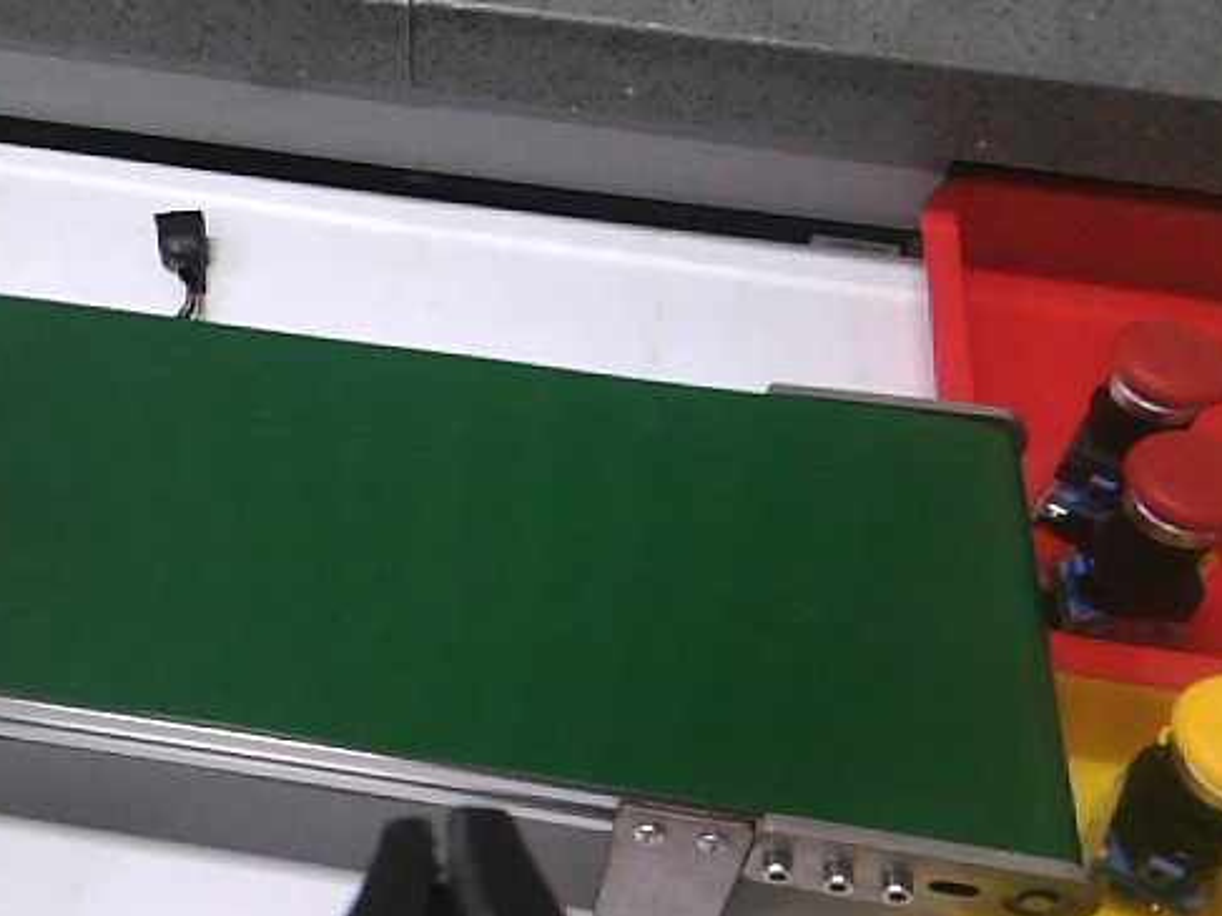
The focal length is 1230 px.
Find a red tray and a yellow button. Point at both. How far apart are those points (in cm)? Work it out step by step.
Red tray: pixel (1040, 264), depth ≈ 51.9 cm
Yellow button: pixel (1213, 716), depth ≈ 30.9 cm
Offset in the image plane ≈ 17.4 cm
Depth offset = 51.9 − 30.9 = 21.0 cm
Total distance = √(offset in the image plane² + depth offset²) = √(17.4² + 21.0²) = 27.3 cm
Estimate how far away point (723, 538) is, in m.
0.352
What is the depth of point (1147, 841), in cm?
33.4
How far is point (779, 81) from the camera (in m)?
0.473
